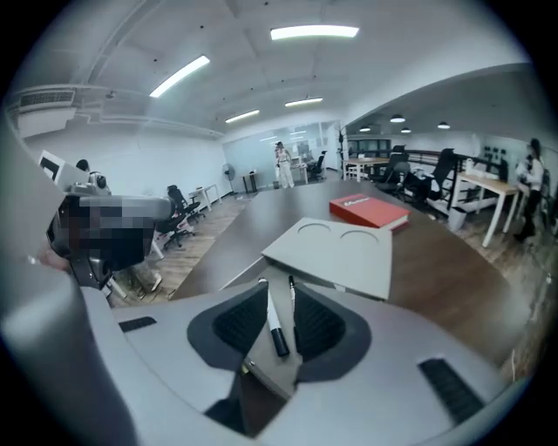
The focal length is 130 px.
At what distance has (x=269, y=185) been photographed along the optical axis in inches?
224.84

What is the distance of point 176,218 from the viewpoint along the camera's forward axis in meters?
2.269

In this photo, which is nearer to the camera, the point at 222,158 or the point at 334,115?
the point at 334,115

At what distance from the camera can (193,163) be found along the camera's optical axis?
149.28 inches

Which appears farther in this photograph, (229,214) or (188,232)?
(229,214)

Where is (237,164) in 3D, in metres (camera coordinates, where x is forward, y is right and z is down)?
(5.446, -1.907, -2.569)

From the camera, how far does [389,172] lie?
1.970 m

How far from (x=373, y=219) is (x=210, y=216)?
12.895 ft

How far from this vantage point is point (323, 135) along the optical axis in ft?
15.327

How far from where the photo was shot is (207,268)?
33.0cm

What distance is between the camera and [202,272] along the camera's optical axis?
12.53 inches

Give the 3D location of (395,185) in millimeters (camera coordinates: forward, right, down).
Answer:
(1717, 1871, -588)

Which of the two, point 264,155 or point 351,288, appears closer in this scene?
point 351,288

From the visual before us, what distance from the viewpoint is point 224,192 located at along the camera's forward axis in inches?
217.26

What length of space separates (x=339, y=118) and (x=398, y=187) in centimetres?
441.5

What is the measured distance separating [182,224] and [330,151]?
5792 millimetres

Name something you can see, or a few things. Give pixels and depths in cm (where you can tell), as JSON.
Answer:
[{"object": "marker", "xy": [275, 327], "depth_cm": 15.3}, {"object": "thinner pen", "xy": [292, 292]}]

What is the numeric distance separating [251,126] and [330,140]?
3.282 m
